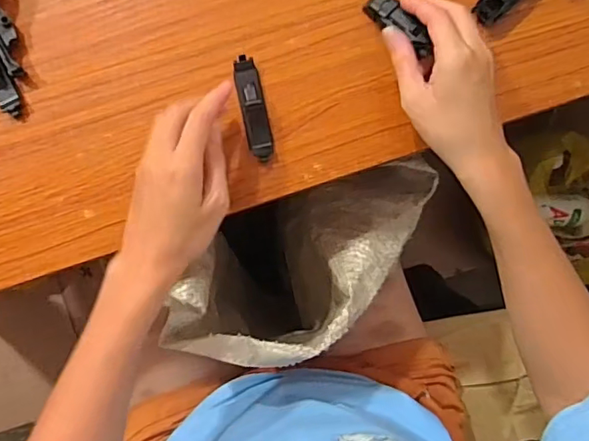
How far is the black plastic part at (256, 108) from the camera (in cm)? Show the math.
Endpoints: (242, 55), (265, 163)
Physical size ≈ 8.5 cm
Size in the image = √((265 - 242)² + (163 - 55)²) = 110 px
Focal length ≈ 540 px
Distance from the camera = focal length × physical size / size in the image = 540 × 8.5 / 110 = 41.7 cm
